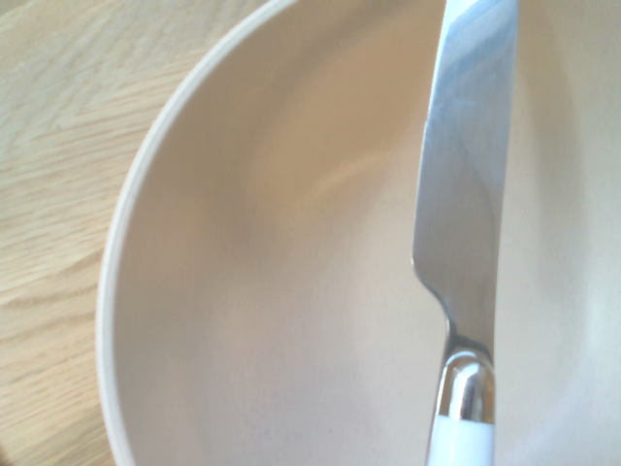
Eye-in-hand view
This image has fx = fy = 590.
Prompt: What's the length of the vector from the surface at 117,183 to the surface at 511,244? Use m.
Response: 0.137 m

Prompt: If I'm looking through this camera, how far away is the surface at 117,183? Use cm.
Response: 20.9 cm

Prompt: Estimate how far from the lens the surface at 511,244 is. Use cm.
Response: 19.4 cm

